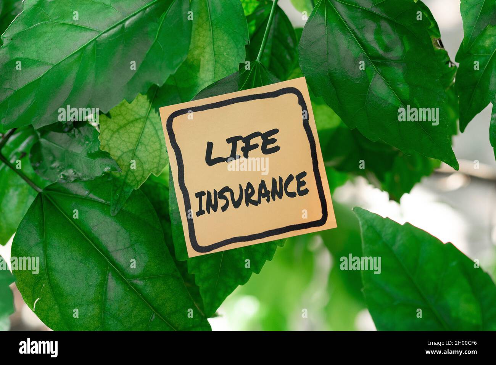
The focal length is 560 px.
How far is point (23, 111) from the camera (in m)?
0.259
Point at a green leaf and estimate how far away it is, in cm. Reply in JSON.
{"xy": [234, 259], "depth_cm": 27.5}
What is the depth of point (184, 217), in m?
0.278
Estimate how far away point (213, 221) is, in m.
0.281
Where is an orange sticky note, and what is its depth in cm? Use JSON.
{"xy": [248, 168], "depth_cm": 28.1}
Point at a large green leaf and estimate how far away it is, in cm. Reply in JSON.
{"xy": [99, 263], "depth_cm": 28.7}
